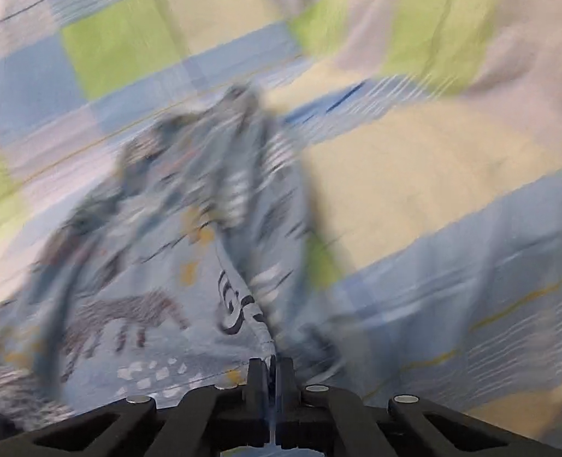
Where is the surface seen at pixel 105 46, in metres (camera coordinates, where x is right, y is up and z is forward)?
(-0.282, 0.308, 0.580)

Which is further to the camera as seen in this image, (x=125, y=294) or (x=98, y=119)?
(x=98, y=119)

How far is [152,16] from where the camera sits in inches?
23.03

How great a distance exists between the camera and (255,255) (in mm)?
212

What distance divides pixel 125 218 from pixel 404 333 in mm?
238

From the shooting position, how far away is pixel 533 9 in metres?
0.229

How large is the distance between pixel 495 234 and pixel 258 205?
0.139m

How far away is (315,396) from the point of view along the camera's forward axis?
9.8 cm

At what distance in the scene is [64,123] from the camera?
58.6 cm

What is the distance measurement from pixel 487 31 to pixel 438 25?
6.3 centimetres

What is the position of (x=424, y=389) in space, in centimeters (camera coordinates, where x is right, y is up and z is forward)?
(8.2, -8.9, 20.8)

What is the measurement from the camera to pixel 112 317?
224mm

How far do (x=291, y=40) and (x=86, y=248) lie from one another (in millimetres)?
473

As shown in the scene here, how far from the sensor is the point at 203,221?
0.253 meters

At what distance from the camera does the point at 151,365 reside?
189mm

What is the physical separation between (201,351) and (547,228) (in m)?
0.202

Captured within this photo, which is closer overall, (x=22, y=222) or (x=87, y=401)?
(x=87, y=401)

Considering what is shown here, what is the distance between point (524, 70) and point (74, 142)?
2.029ft

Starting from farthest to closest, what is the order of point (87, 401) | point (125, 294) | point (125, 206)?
point (125, 206) > point (125, 294) > point (87, 401)

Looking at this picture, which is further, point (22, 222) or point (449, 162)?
point (22, 222)

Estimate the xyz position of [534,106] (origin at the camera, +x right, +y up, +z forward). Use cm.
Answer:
(18.8, 9.7, 25.4)

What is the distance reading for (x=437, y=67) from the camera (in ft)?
1.107

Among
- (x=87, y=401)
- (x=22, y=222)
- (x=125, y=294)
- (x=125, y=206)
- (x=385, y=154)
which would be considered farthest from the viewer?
(x=22, y=222)
